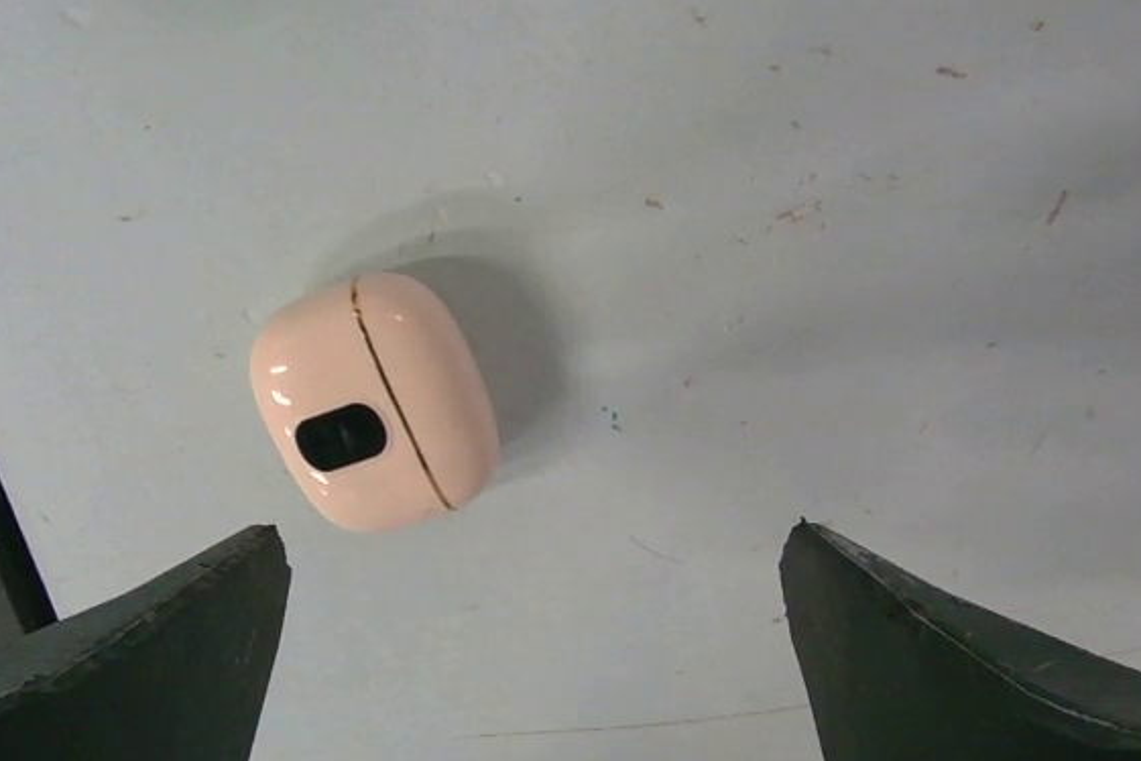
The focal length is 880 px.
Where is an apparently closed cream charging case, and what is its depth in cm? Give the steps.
Location: (375, 403)
Edge pixels: (325, 287), (424, 517)
Span in pixels = √((424 - 325)² + (517 - 287)²) = 250 px
Physical span ≈ 5.1 cm
Distance = focal length · physical span / span in pixels = 880 · 5.1 / 250 = 18.0 cm
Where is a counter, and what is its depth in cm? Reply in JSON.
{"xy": [926, 257], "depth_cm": 18.5}
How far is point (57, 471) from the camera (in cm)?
20.5
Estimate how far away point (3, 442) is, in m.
0.202
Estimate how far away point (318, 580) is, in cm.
21.6
